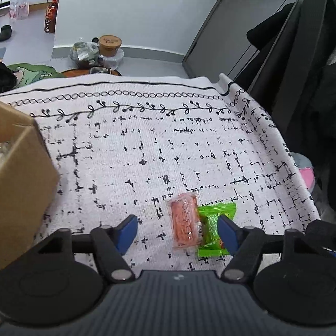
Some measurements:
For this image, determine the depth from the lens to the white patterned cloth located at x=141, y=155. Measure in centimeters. 22.1
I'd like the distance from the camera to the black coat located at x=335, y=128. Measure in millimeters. 220
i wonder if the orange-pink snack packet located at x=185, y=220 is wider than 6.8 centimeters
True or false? false
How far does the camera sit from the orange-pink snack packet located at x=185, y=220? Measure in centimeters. 19.2
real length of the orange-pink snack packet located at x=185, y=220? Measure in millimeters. 57
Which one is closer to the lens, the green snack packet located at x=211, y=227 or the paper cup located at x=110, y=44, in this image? green snack packet
